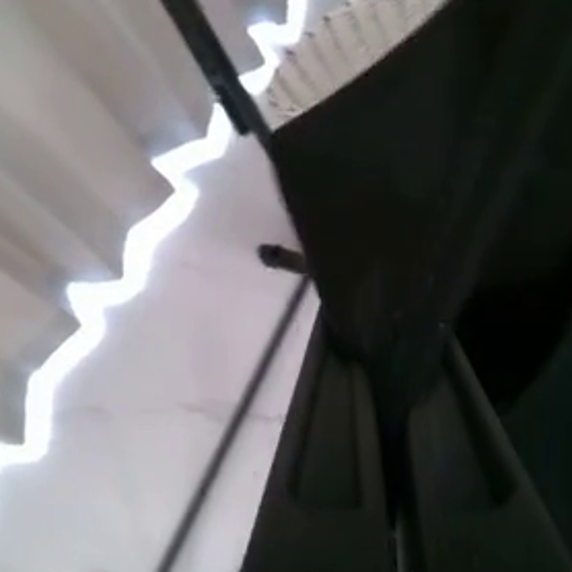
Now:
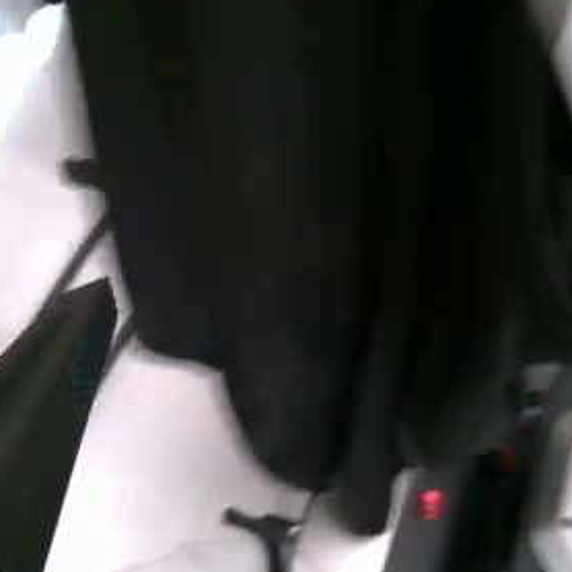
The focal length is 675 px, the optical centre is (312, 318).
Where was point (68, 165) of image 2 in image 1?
[254, 245]
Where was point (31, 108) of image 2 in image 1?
[218, 197]
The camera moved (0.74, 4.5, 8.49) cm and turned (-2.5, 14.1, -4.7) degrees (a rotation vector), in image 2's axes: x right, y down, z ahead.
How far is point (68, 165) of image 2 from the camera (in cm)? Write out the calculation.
In image 1: (254, 245)
Lens distortion: small
Corrected for the turn = (254, 245) rotated by (2.5, -14.1, 4.7) degrees = (87, 198)
Disparity in y = 198 - 165 = 33 px
Pixels from centre = 198 - 318 = -120 px
Depth = (focal length × move down - pixels from centre × move ahead) / disparity = (675 × 4.5 - (-120) × 8.49) / 33 = (3037.5 - (-1018.8)) / 33 = 4056.3 / 33 = 122.9 cm
